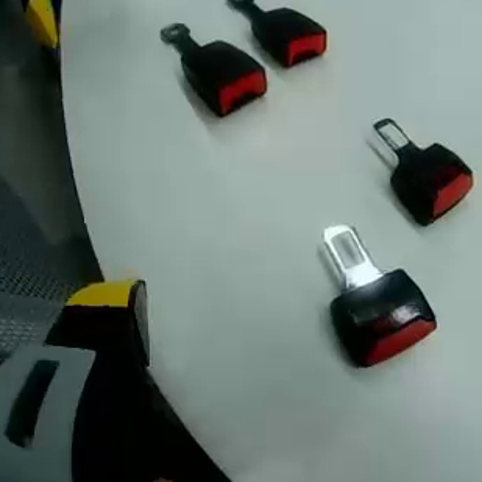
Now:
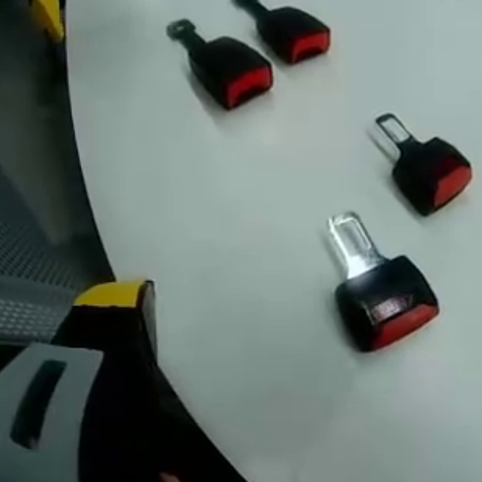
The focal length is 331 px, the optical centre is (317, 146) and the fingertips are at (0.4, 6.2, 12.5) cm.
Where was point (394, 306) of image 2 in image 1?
[390, 321]
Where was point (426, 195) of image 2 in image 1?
[425, 205]
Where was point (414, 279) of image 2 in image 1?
[411, 294]
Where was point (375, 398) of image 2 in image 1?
[373, 412]
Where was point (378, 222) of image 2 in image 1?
[375, 233]
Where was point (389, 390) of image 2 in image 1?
[387, 404]
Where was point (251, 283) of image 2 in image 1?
[246, 296]
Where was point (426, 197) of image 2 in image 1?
[425, 206]
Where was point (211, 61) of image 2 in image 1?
[204, 66]
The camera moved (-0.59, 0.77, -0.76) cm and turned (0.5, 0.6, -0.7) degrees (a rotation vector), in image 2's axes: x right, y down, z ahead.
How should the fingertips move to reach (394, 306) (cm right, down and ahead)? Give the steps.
Same point in image 1: (390, 321)
Lens distortion: too large to triangulate
Depth by eye ≈ 17.0 cm
Right of the camera ≈ 4.4 cm
Down from the camera ≈ 9.2 cm
From the fingertips = (right, down, depth) - fingertips = (4.4, 9.2, 17.0) - (0.4, 6.2, 12.5) = (4.0, 3.0, 4.5) cm
If I closed now, would that point be between the fingertips? no
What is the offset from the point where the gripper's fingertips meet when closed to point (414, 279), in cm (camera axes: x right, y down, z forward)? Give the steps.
Same point in image 1: (411, 294)
Lens distortion: too large to triangulate
Depth by eye ≈ 18.2 cm
Right of the camera ≈ 5.8 cm
Down from the camera ≈ 8.0 cm
From the fingertips = (right, down, depth) - fingertips = (5.8, 8.0, 18.2) - (0.4, 6.2, 12.5) = (5.4, 1.8, 5.7) cm
If I closed now, would that point be between the fingertips? no
